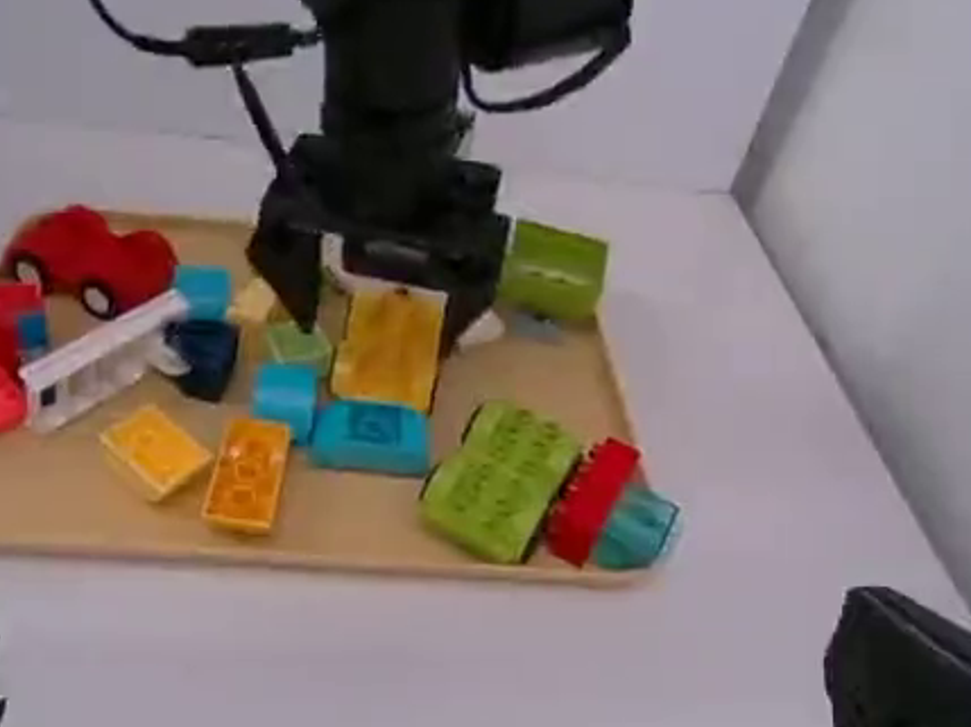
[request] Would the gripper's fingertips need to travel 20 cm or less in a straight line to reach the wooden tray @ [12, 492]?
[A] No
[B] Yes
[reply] [A] No
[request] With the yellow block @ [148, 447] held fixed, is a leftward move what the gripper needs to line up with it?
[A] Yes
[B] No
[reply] [A] Yes
